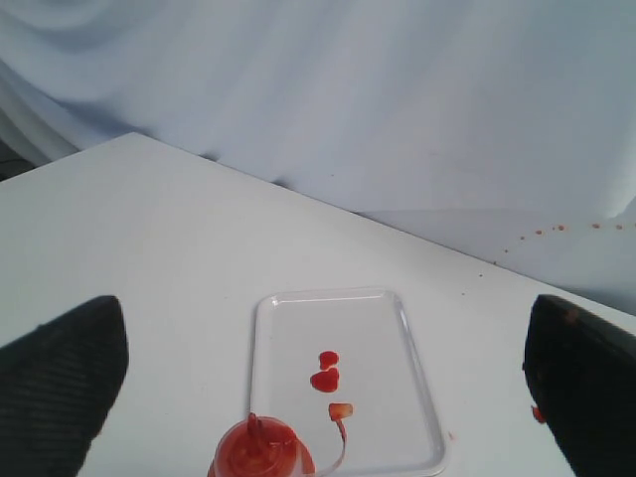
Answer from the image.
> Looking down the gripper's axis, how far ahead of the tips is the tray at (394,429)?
About 0.296m along the axis.
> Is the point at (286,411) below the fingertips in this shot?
Yes.
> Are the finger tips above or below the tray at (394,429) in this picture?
The finger tips appear above the tray at (394,429) in the picture.
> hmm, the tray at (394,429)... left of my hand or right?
Right, I think.
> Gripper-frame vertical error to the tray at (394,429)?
It's 0.305m down in the gripper's frame.
